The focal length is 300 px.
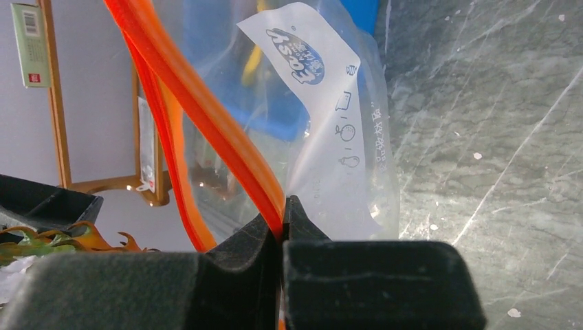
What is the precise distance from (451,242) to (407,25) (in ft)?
0.821

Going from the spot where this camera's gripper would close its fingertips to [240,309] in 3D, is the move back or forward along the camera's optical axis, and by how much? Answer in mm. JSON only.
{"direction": "back", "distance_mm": 95}

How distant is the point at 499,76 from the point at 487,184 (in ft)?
0.345

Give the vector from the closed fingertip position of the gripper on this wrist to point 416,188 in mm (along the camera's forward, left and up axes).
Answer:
(204, -148, -10)

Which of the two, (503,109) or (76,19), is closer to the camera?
(503,109)

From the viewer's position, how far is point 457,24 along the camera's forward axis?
0.300 m

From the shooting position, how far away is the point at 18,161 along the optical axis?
55.0cm

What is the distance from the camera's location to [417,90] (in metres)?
0.338

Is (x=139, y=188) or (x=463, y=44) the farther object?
(x=139, y=188)

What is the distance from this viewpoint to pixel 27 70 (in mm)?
430

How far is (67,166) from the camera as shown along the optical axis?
0.482 m

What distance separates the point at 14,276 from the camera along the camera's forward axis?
183 millimetres

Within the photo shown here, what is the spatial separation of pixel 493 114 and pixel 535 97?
3.4 cm

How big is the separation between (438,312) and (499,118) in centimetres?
31.6

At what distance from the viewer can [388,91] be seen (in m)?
0.364

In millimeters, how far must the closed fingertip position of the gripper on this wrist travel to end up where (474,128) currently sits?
246

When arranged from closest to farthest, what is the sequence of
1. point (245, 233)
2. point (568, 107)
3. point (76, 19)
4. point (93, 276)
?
point (93, 276)
point (245, 233)
point (568, 107)
point (76, 19)

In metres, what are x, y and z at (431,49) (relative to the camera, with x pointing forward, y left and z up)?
(0.322, -0.146, 0.124)

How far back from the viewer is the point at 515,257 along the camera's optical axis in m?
0.288

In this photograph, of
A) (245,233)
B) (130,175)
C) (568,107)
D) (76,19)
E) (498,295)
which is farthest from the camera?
(130,175)

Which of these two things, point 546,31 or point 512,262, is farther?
point 512,262

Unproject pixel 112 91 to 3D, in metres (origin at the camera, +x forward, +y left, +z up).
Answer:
(0.608, 0.379, 0.148)

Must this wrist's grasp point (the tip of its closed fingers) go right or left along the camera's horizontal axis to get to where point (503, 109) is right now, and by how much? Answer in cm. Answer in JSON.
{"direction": "right", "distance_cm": 20.2}

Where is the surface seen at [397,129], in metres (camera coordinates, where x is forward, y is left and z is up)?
(0.363, -0.122, 0.041)

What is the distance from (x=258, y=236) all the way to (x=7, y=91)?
2.208 feet

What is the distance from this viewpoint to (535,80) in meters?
0.261

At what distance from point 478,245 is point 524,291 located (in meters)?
0.054
